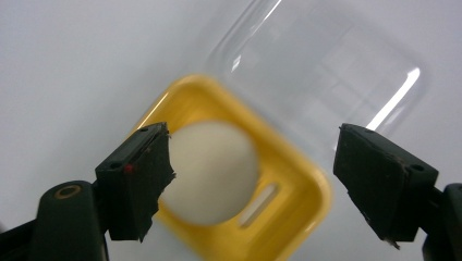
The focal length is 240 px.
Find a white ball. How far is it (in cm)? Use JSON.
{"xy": [214, 158], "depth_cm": 17.4}
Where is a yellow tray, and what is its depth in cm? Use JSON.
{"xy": [265, 238], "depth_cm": 16.7}
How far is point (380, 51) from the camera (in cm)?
17.4
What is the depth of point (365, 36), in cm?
17.5
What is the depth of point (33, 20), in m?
0.20
